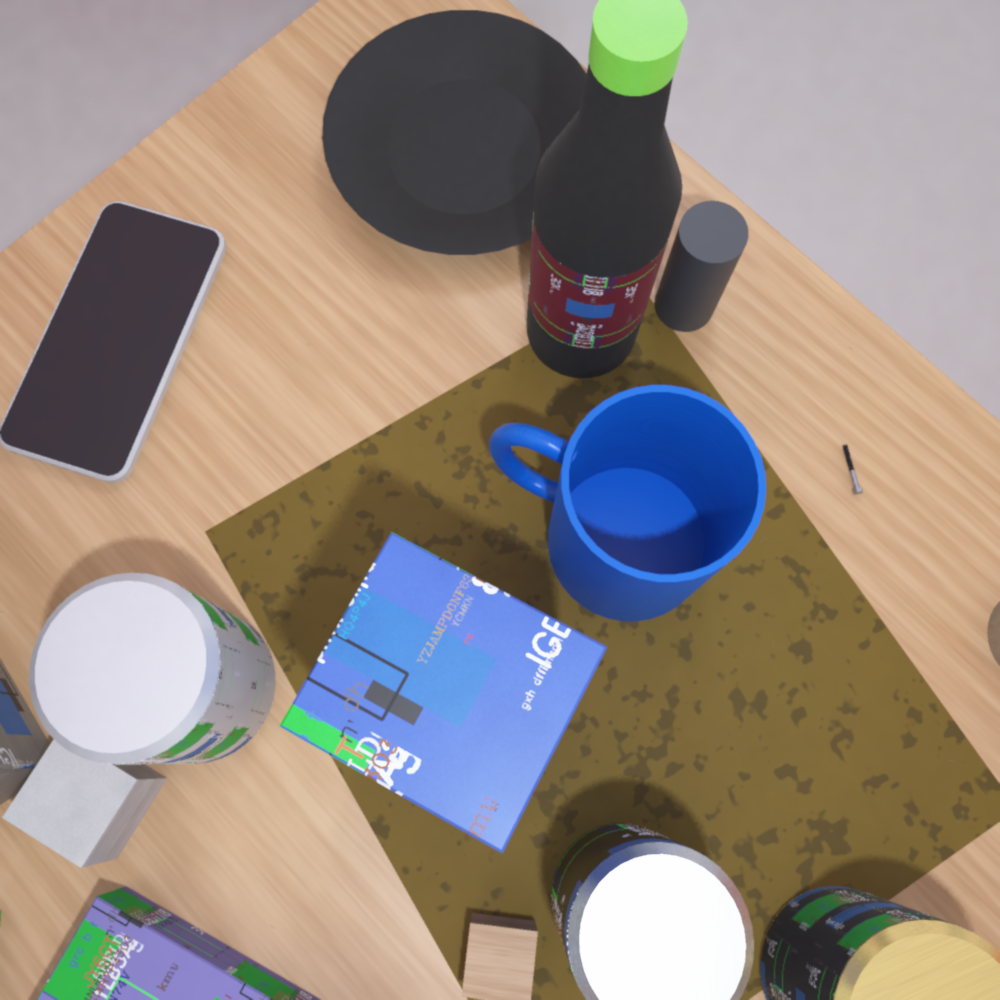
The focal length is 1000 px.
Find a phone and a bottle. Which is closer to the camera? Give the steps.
Phone: pixel (113, 342), depth ~ 53.0 cm
Bottle: pixel (607, 194), depth ~ 37.7 cm
Compare the depths: 37.7 < 53.0
Answer: bottle
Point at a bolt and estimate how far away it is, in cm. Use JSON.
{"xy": [852, 471], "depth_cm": 51.7}
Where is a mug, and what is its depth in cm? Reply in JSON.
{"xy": [643, 497], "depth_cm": 51.3}
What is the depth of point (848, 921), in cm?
39.4
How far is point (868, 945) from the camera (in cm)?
36.4
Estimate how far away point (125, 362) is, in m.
0.527
